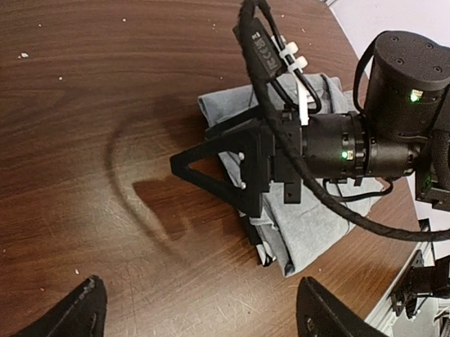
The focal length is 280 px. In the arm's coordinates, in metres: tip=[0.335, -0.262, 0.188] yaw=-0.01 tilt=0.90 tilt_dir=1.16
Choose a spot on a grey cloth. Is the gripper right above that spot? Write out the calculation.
Grey cloth: at (299, 232)
Where the gripper would land: (120, 268)
Offset right in the image ≈ 0.173 m
Offset up in the image ≈ 0.036 m
Image right, in the arm's axes = (cos(yaw), sin(yaw)) = (cos(-0.01), sin(-0.01)) = (1.000, -0.010)
Image up, in the arm's axes = (-sin(yaw), cos(yaw)) = (0.010, 1.000)
Move = offset right × image right + offset up × image up = 0.173 × (1.000, -0.010) + 0.036 × (0.010, 1.000) = (0.173, 0.034) m
Goal = tip + move = (0.335, -0.262) + (0.173, 0.034) = (0.508, -0.228) m
Distance to move = √(0.173² + 0.034²) = 0.176 m
Lined up (within 0.02 m)? 0.176 ≥ 0.02, so no
